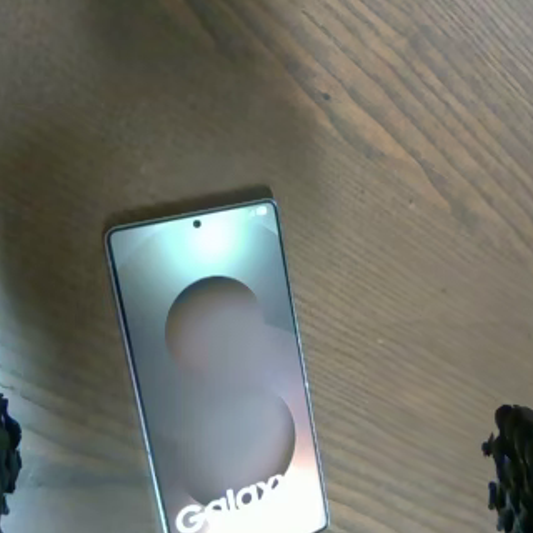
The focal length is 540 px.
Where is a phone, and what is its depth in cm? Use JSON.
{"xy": [197, 262], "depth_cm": 23.1}
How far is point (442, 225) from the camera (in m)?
0.306
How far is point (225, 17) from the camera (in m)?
0.247
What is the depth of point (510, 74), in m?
0.331
